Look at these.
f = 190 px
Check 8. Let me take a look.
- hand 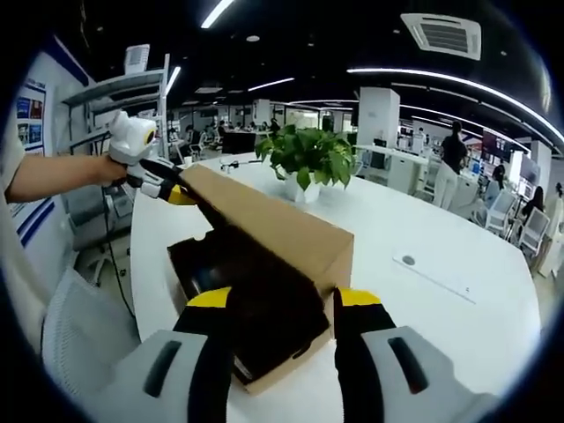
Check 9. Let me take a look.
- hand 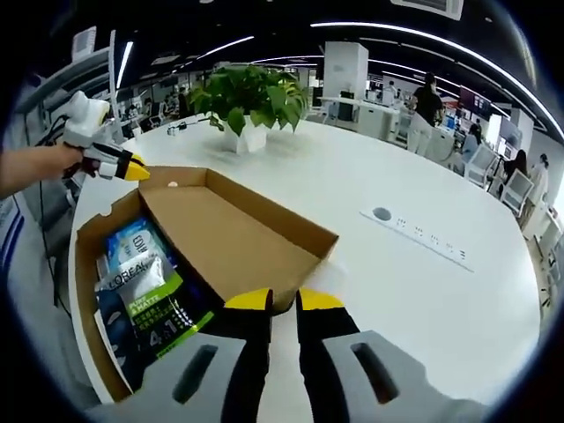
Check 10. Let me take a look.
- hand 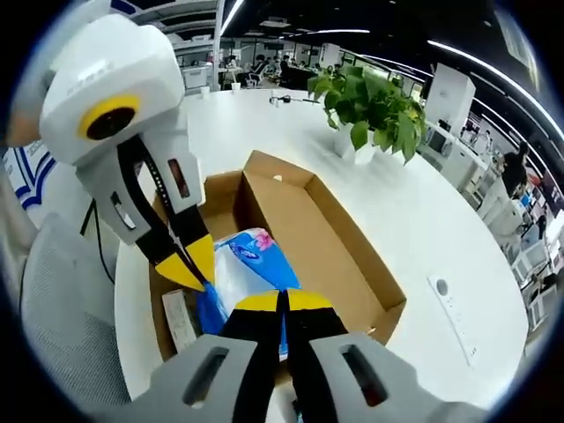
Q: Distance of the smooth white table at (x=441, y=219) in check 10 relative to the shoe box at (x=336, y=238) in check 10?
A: 39.9 cm
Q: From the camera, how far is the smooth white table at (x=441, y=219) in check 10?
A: 41.1 cm
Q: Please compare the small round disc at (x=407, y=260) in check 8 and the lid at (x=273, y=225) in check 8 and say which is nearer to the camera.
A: the lid
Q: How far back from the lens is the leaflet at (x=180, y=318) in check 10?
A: 15.1 cm
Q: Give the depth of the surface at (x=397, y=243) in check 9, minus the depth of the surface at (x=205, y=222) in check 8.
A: -30.0 cm
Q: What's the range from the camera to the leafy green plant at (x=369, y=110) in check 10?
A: 37.8 cm
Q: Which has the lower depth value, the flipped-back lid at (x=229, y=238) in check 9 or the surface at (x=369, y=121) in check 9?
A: the flipped-back lid at (x=229, y=238) in check 9
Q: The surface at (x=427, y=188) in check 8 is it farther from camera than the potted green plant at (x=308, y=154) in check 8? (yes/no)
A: yes
